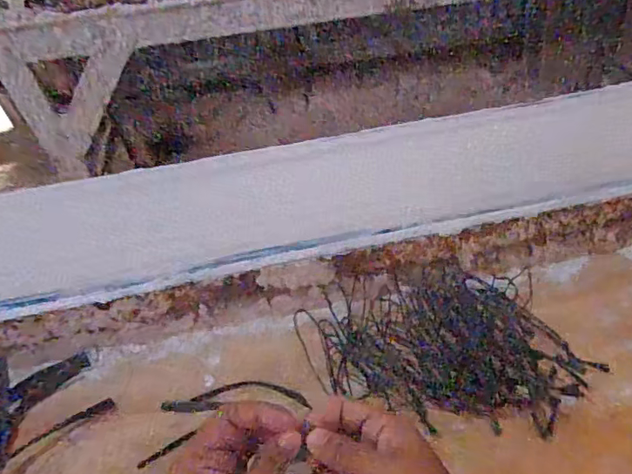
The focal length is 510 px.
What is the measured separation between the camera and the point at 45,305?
0.471 metres

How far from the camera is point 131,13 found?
1280 mm

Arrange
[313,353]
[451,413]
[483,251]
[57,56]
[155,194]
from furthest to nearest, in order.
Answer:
[57,56] → [155,194] → [483,251] → [313,353] → [451,413]

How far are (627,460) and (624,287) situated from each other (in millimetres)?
174

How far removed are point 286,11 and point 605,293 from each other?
3.611 feet

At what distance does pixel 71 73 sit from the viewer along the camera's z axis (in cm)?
134.2

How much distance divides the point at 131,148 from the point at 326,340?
49.24 inches

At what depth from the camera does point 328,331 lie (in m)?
0.478

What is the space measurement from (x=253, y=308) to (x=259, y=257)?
0.058 meters

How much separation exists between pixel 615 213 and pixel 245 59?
1115 millimetres

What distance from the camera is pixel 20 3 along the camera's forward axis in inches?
49.14

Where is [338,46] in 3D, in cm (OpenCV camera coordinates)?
(6.4, -51.2, 139.5)

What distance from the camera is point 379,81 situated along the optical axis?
56.91 inches

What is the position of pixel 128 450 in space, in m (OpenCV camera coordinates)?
(-0.148, 0.170, 0.419)

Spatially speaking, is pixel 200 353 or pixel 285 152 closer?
pixel 200 353

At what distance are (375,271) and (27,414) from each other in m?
0.325

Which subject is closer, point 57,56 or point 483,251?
point 483,251

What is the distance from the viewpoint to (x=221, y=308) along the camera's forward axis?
513mm

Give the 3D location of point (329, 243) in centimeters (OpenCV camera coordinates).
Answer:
(1.4, 0.7, 48.3)

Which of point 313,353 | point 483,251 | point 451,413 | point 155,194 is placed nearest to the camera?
point 451,413

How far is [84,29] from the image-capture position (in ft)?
4.222

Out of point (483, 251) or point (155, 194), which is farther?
point (155, 194)

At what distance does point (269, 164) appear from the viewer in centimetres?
62.9
